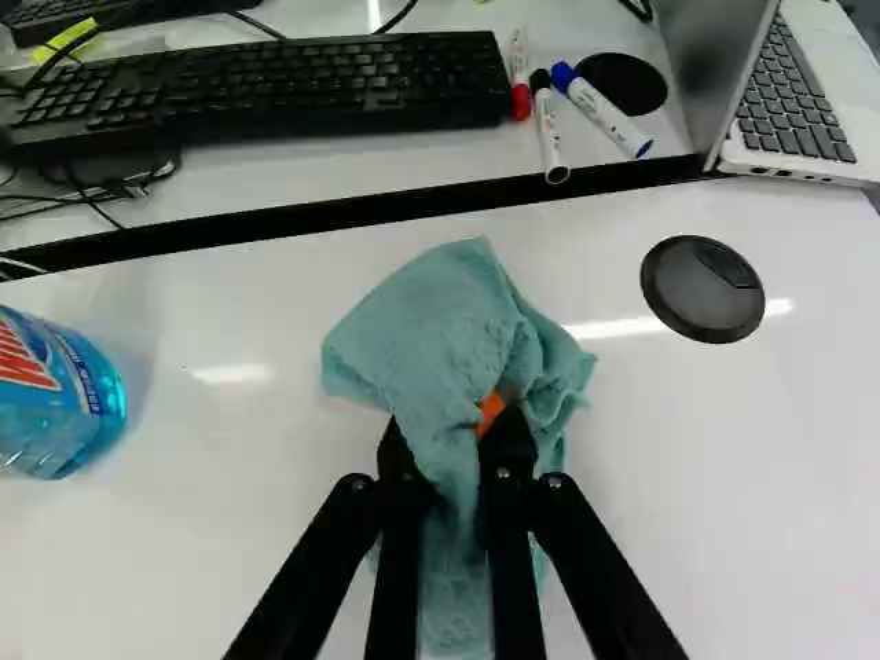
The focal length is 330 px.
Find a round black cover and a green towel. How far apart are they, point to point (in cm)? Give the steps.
Round black cover: pixel (703, 292), depth ≈ 23.8 cm
Green towel: pixel (440, 344), depth ≈ 12.1 cm
Offset across the image ≈ 19.1 cm
Depth offset = 23.8 - 12.1 = 11.7 cm
Straight-line distance = sqrt(offset across the image^2 + depth offset^2) = sqrt(19.1^2 + 11.7^2) = 22.4 cm
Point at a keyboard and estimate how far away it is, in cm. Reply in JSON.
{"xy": [275, 90], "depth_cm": 26.8}
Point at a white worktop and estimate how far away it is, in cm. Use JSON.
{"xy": [234, 550], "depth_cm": 18.5}
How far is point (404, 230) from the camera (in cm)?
26.2
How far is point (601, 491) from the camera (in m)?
0.196
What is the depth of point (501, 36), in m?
0.333
